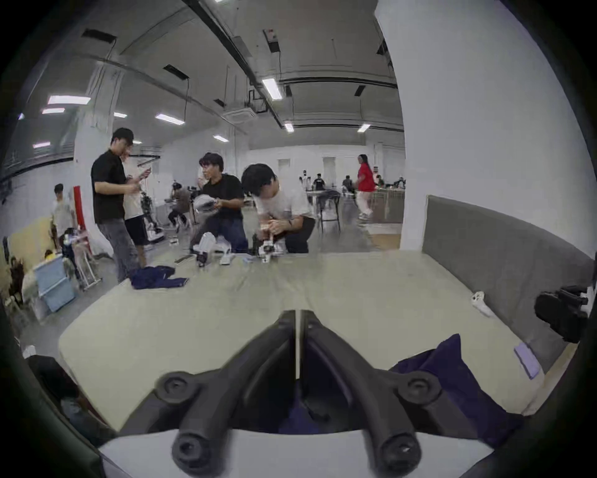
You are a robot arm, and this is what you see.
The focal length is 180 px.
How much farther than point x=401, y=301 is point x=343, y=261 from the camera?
Approx. 1.2 feet
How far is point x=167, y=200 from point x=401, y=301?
Approx. 17.6 feet
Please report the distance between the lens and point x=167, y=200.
Approx. 12.8 feet
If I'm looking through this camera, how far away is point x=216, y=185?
Approx. 5.1 feet
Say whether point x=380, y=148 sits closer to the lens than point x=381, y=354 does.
No
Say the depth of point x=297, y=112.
Approx. 24.9 feet
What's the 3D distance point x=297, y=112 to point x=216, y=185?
Approx. 28.1 feet
